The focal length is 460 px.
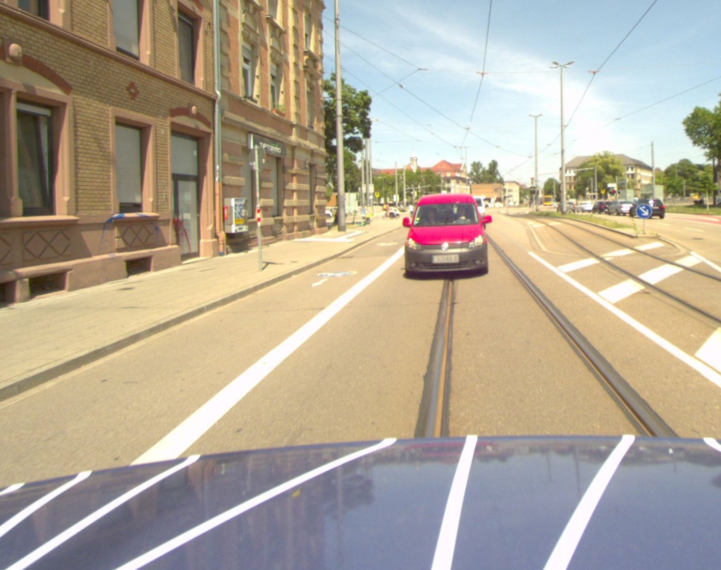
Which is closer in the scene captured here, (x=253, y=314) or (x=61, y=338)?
(x=61, y=338)

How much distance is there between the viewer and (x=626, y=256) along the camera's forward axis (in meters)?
11.3

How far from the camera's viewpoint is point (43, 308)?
9.20m

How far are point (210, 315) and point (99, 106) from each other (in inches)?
200

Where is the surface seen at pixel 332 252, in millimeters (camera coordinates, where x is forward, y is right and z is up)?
(16599, -781, 1147)

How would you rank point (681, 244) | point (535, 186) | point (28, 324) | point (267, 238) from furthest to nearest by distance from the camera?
point (535, 186) > point (267, 238) > point (681, 244) > point (28, 324)

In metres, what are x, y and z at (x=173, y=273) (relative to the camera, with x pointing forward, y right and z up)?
(12.46, -4.17, 0.38)

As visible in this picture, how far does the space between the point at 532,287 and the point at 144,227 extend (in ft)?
28.1

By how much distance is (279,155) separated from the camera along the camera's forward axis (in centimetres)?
1818

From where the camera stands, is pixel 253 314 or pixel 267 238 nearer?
pixel 253 314

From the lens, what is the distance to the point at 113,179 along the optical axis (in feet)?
35.5

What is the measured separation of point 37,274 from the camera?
362 inches

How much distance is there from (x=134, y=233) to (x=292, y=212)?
30.6 feet

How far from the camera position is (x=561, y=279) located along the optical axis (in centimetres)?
891

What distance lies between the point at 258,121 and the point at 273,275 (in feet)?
24.9

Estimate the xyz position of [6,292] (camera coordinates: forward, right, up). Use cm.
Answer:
(867, -514, 2)

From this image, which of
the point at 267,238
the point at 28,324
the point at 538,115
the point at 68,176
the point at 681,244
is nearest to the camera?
the point at 28,324

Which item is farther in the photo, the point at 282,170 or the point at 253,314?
the point at 282,170

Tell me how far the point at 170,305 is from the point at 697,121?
257ft

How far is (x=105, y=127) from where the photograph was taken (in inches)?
402

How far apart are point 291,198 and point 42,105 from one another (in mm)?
11517

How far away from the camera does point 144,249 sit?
1167cm

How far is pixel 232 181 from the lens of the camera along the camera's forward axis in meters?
15.2
